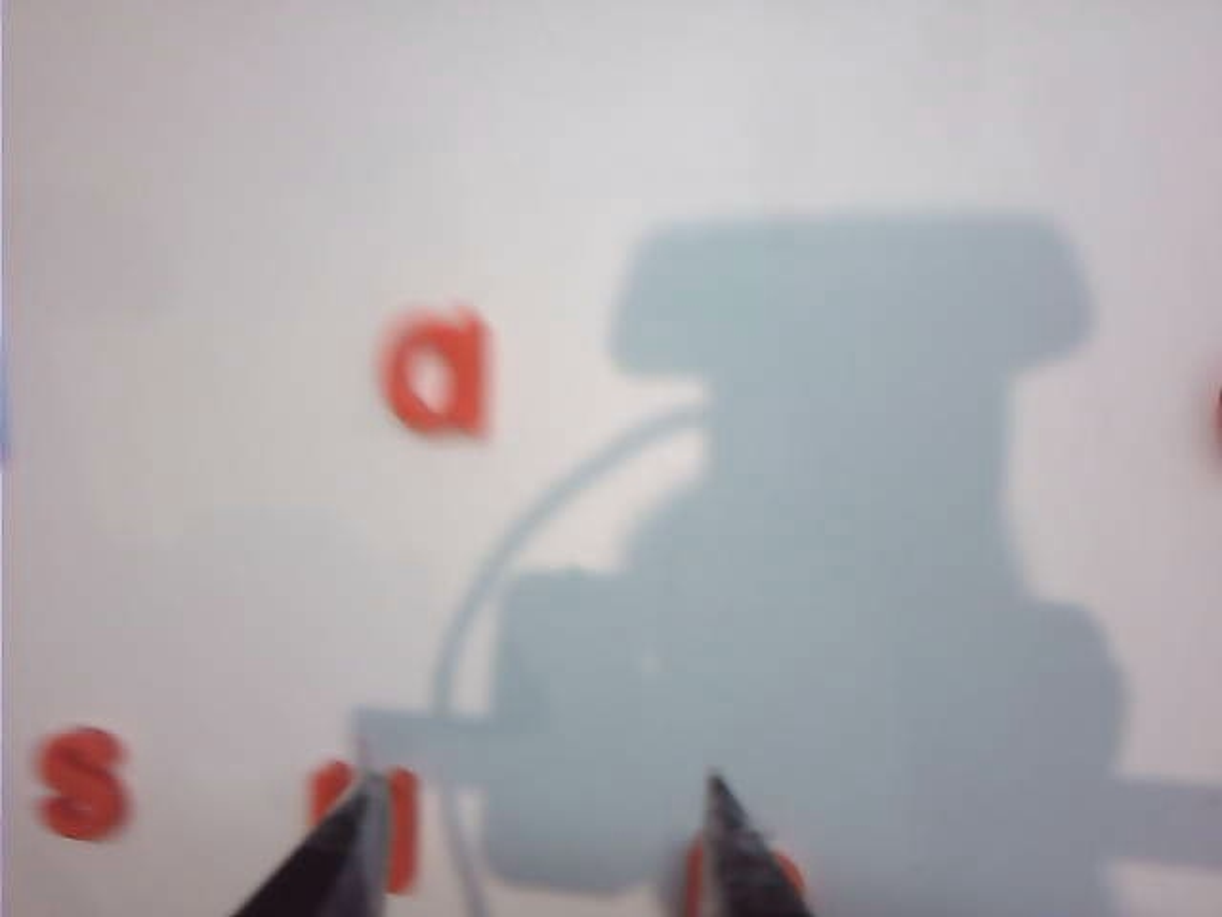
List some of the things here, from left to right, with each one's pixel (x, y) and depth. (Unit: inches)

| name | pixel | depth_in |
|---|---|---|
| red letter | [90, 805] | 7.8 |
| red letter | [331, 780] | 7.3 |
| red letter | [461, 341] | 6.8 |

